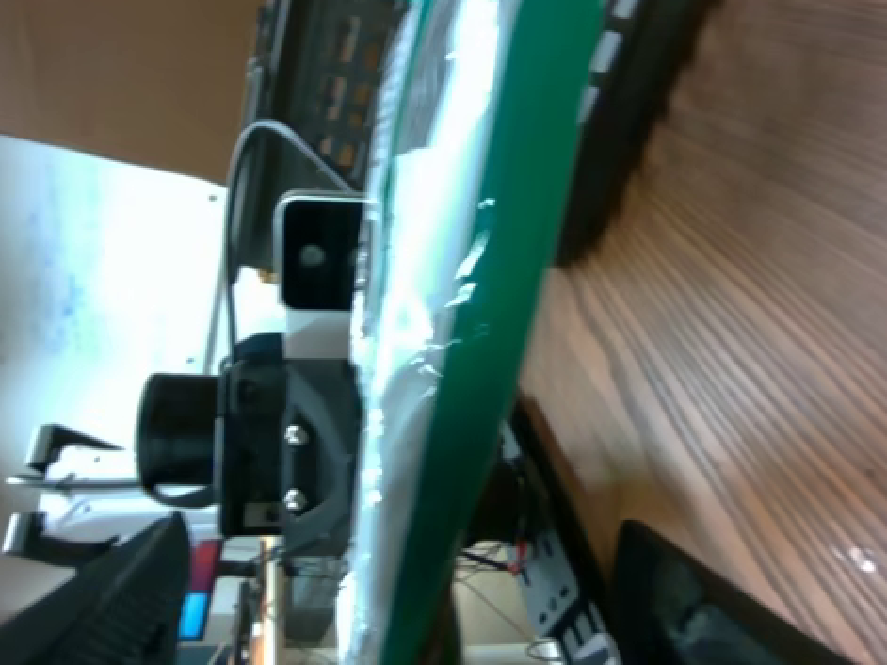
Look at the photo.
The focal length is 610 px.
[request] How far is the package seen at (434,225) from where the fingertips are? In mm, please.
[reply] ~50mm.
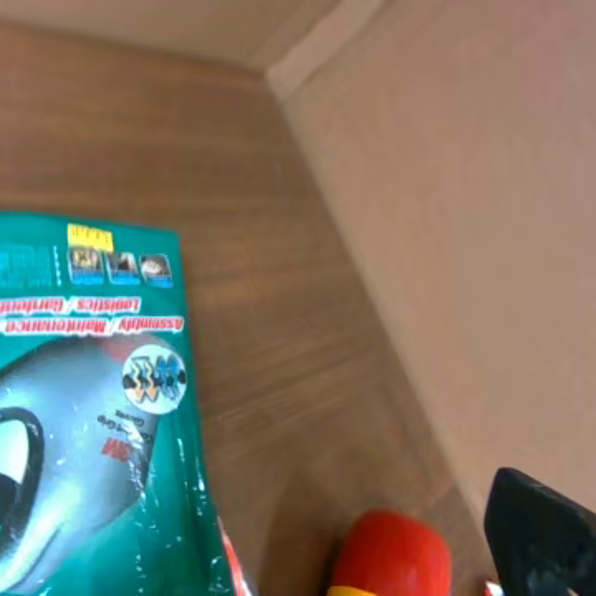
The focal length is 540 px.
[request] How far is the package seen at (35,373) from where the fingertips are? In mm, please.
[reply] ~164mm.
